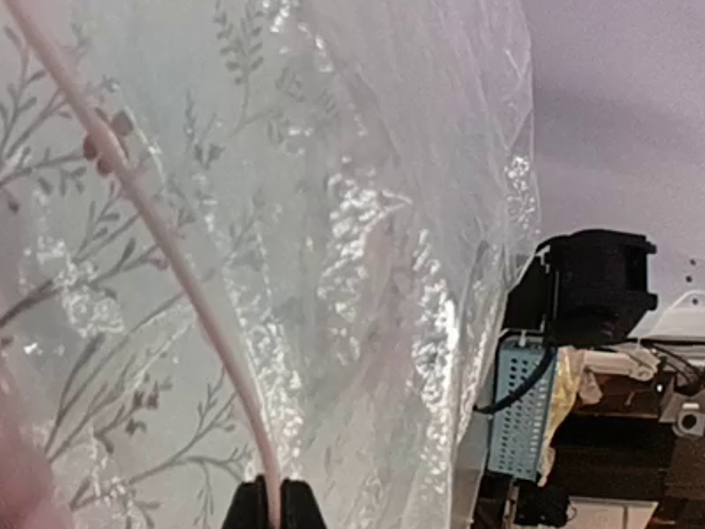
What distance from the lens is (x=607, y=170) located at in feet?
2.038

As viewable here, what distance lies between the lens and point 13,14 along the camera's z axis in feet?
0.263

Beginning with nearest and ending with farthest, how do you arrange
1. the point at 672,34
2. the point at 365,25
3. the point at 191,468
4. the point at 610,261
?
the point at 191,468, the point at 365,25, the point at 610,261, the point at 672,34

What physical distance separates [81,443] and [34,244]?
0.041 metres

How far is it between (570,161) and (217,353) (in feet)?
1.855

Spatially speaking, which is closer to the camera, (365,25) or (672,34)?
(365,25)

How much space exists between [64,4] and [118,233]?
0.046 metres

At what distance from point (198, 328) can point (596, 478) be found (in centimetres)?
409.9

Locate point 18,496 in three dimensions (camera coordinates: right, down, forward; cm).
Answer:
(-5.7, 4.2, 8.9)

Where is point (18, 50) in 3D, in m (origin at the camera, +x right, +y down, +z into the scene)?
(-0.054, -0.034, 0.083)

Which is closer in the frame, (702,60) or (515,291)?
(515,291)

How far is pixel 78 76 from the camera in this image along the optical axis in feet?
0.317

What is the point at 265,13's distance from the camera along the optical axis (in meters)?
0.161

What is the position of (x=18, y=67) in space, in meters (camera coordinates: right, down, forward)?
(-0.054, -0.032, 0.083)

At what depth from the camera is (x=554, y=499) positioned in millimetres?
3326

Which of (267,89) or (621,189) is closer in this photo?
(267,89)

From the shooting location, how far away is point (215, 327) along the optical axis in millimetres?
148

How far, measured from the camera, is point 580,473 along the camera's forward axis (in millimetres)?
3659

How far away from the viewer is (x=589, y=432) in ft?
12.690

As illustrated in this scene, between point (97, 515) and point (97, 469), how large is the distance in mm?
10

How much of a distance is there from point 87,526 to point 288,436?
0.286 ft

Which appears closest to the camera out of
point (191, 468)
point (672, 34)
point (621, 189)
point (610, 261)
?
point (191, 468)

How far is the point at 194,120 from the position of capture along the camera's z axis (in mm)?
133
